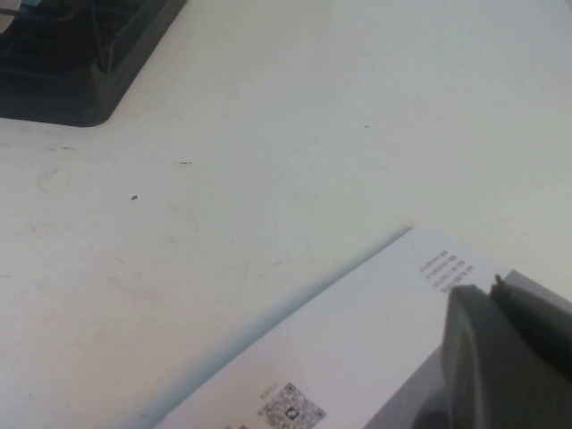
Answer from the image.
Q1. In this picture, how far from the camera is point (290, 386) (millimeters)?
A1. The camera is 223 millimeters from point (290, 386).

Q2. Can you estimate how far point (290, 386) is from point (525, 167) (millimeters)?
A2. Close to 237 millimeters.

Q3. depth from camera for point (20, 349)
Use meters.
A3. It's 0.244 meters away.

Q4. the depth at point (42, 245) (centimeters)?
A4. About 29.4 centimeters from the camera.

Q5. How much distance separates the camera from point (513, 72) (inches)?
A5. Estimated at 18.5 inches.

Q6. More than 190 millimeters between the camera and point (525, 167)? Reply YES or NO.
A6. YES

